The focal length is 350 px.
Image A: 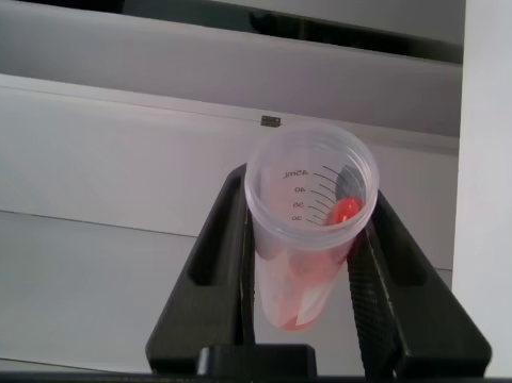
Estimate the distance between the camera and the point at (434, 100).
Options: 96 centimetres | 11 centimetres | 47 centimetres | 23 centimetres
96 centimetres

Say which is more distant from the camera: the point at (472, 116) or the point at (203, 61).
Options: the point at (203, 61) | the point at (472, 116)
the point at (203, 61)

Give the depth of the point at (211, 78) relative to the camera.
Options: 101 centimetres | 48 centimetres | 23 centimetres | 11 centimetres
101 centimetres

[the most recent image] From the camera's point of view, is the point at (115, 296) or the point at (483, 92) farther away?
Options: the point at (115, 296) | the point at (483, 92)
the point at (115, 296)

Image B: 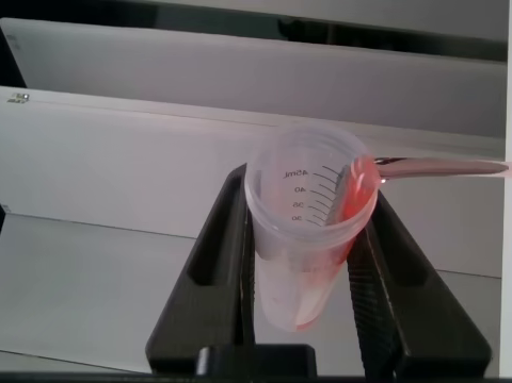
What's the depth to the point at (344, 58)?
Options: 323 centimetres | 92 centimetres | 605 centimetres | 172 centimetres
92 centimetres

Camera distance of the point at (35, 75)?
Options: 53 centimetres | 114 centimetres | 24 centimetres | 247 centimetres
114 centimetres

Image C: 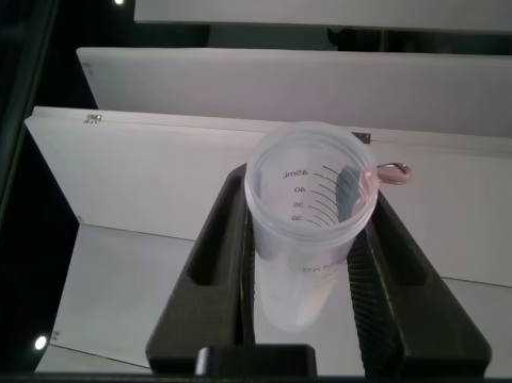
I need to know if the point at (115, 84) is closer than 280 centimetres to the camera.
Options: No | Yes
Yes

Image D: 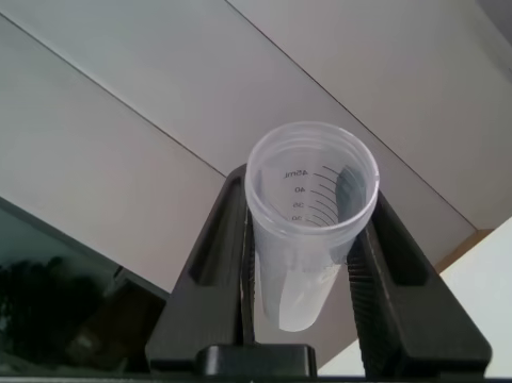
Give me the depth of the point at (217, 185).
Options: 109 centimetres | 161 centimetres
109 centimetres

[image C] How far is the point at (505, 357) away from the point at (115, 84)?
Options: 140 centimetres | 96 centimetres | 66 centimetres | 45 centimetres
140 centimetres

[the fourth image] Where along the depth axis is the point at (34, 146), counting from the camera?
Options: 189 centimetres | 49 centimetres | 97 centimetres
97 centimetres

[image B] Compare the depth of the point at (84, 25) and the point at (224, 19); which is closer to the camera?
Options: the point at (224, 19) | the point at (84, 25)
the point at (84, 25)

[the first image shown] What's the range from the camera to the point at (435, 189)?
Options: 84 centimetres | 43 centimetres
84 centimetres

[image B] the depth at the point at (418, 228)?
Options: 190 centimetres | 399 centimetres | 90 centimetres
90 centimetres

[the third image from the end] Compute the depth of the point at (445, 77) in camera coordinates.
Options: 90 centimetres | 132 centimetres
90 centimetres

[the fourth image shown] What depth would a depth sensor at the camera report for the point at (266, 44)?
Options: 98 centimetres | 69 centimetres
98 centimetres

